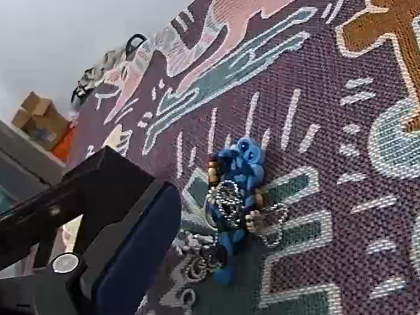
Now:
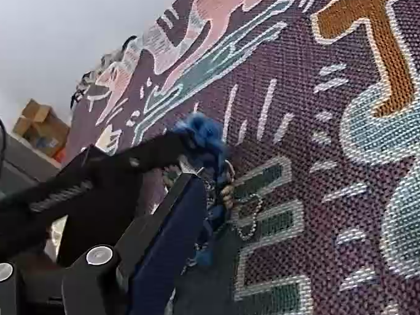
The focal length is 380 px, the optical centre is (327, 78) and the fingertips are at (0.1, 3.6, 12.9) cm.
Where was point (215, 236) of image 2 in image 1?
[235, 244]
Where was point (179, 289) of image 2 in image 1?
[199, 295]
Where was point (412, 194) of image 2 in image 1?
out of view
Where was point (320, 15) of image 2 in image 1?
[345, 27]
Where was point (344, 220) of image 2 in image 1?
[373, 231]
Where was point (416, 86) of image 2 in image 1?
out of view
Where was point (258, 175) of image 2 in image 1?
[283, 184]
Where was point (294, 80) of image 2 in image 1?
[319, 91]
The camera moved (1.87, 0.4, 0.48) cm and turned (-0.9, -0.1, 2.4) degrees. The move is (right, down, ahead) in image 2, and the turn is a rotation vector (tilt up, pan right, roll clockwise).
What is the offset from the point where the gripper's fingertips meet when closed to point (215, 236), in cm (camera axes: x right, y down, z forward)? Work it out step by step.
In image 1: (235, 244)
Lens distortion: too large to triangulate
Depth ≈ 21.6 cm
Right of the camera ≈ -7.0 cm
Down from the camera ≈ 9.9 cm
Offset = (right, down, depth) − fingertips = (-7.0, 9.9, 21.6) − (0.1, 3.6, 12.9) = (-7.1, 6.3, 8.7) cm
Would closing now pinch that exact spot? no
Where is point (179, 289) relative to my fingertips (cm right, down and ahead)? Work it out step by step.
In image 1: (199, 295)
Lens distortion: too large to triangulate
Depth ≈ 20.2 cm
Right of the camera ≈ -9.4 cm
Down from the camera ≈ 13.5 cm
Offset = (right, down, depth) − fingertips = (-9.4, 13.5, 20.2) − (0.1, 3.6, 12.9) = (-9.5, 9.9, 7.3) cm
Would closing now pinch that exact spot? no
